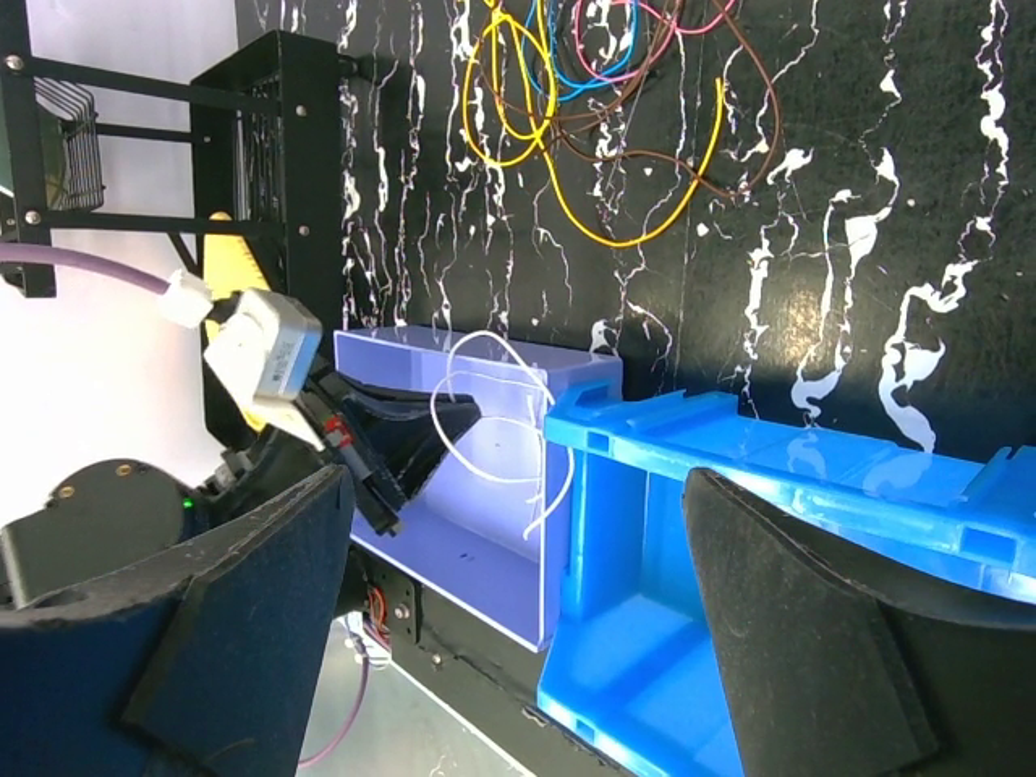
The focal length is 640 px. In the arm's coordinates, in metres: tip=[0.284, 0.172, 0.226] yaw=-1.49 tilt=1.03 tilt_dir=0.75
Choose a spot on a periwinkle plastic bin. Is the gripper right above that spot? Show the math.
Periwinkle plastic bin: pixel (462, 546)
Going straight down, the gripper lands at: (848, 392)
Gap right in the image: about -0.264 m
Gap up in the image: about -0.140 m
Image right, in the arm's axes = (cos(yaw), sin(yaw)) = (cos(-1.49), sin(-1.49)) = (0.081, -0.997)
Image up, in the arm's axes = (-sin(yaw), cos(yaw)) = (0.997, 0.081)
Move = gap right * image right + gap up * image up = -0.264 * (0.081, -0.997) + (-0.140) * (0.997, 0.081) = (-0.161, 0.252) m
Target = tip + move = (0.284, 0.172) + (-0.161, 0.252) = (0.123, 0.424) m
Length of the move = sqrt((-0.161)^2 + 0.252^2) = 0.299 m
Lined up (within 0.02 m)? 0.299 >= 0.02, so no
